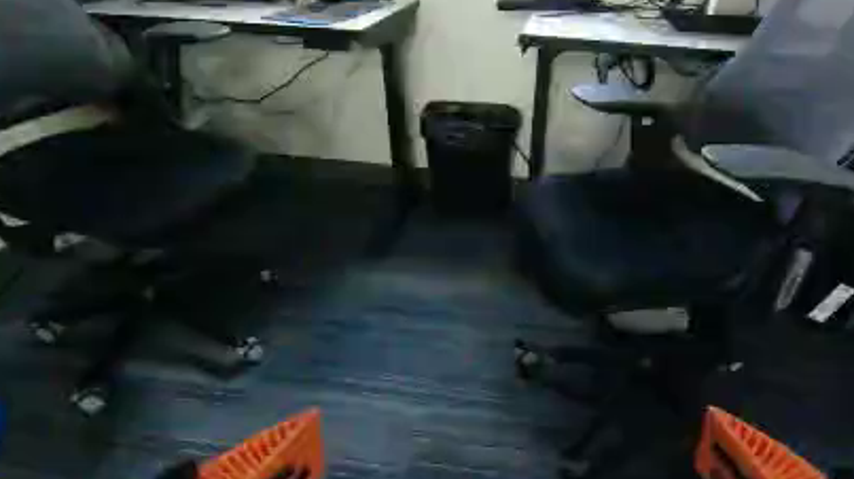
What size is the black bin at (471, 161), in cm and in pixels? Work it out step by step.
Actual size ≈ 43.5 cm
Endpoints: (471, 102), (471, 215)
Size in pixels = 215 − 102 = 113 px
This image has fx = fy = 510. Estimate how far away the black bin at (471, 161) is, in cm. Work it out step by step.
Distance = focal length × actual size / size in pixels = 510 × 43.5 / 113 = 196.3 cm
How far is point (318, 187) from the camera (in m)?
2.270
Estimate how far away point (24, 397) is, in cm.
128.7
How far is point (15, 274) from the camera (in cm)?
165.5
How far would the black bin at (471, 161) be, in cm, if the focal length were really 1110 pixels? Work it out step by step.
Distance = focal length × actual size / size in pixels = 1110 × 43.5 / 113 = 427.3 cm
